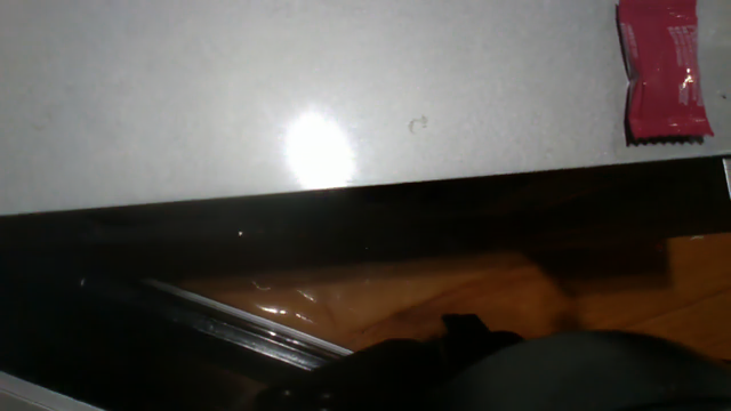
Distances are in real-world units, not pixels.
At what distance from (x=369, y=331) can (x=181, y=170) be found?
0.955 ft

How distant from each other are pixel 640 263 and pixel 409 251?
0.635 ft

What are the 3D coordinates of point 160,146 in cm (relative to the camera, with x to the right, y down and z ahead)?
(-6.8, -2.0, 16.6)

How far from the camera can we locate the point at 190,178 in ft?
0.545

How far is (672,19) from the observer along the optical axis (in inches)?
6.60

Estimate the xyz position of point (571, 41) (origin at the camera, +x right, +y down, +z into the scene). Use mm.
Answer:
(65, -55, 171)

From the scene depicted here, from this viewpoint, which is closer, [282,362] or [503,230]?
[282,362]

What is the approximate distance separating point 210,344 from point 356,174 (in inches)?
10.50

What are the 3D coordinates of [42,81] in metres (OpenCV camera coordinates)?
(-0.106, -0.041, 0.167)

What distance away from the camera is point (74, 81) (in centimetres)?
16.7

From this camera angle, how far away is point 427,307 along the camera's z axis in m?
0.430

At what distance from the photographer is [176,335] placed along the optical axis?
0.381m

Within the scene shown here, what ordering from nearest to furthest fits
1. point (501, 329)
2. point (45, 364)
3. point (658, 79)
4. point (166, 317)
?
point (658, 79)
point (45, 364)
point (166, 317)
point (501, 329)

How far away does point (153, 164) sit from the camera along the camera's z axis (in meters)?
0.166

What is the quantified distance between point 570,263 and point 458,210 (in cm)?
11.7

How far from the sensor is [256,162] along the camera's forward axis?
6.57 inches

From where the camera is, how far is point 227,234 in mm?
430

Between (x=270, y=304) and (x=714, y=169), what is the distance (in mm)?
336

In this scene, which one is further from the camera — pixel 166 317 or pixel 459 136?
pixel 166 317

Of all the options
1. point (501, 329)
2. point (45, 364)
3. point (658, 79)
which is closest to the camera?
point (658, 79)

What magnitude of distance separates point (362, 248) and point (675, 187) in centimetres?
26.7

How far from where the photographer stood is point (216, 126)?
0.167 metres

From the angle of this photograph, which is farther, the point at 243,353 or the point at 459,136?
the point at 243,353
